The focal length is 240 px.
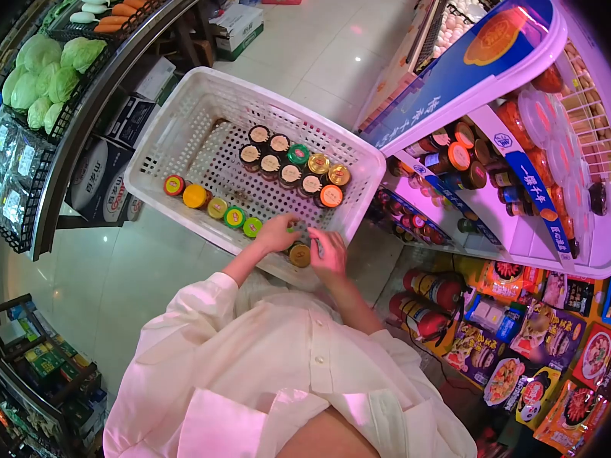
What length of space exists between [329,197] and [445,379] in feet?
4.204

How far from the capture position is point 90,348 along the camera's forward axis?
1.093m

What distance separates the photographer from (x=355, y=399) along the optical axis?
163 mm

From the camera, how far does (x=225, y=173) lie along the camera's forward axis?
77.2 centimetres

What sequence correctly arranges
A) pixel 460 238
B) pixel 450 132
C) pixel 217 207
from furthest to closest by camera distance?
pixel 460 238 → pixel 217 207 → pixel 450 132

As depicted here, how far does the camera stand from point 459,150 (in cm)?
42.1

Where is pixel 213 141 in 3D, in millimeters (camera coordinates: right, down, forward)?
(-324, -318, 754)

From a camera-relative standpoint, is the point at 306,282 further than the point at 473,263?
No

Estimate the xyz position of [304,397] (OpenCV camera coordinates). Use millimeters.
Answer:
(1, 139, 158)

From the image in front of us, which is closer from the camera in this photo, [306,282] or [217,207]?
[306,282]

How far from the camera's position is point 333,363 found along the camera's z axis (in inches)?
9.30

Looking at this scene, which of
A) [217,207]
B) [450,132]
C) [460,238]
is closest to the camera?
[450,132]

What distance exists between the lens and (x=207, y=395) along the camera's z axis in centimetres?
14.0

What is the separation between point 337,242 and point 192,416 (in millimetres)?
402

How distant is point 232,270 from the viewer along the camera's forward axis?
1.254 feet

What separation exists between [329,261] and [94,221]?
3.387 feet

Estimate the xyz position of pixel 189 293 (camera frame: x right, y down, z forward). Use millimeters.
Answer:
(-182, 101, 327)

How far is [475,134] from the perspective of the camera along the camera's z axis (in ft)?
1.441

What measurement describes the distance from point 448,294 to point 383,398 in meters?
0.867

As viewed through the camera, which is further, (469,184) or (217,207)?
(217,207)

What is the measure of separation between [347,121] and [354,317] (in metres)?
1.182

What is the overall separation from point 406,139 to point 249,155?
0.423 metres

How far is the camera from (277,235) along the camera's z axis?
443 mm
